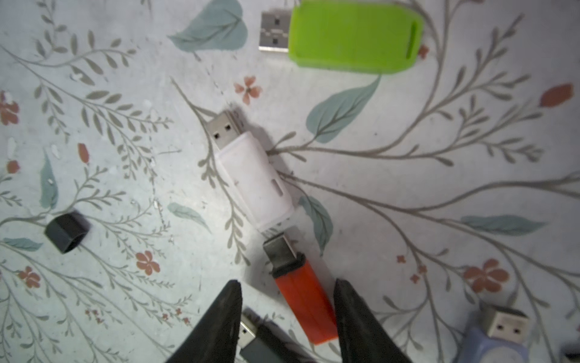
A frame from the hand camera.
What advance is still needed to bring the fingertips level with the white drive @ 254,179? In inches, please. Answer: 0.5in ahead.
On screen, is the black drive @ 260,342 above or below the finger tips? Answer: In the shot, the black drive @ 260,342 is below the finger tips.
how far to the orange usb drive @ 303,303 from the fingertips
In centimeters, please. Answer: Looks like 0.8cm.
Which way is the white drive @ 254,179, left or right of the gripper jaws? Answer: Should be left.
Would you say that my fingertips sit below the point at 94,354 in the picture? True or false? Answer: False.
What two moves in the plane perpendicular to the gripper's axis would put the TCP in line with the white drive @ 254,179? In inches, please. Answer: It's 0.6in left and 1.9in up in the gripper's frame.
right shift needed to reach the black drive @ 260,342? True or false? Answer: false
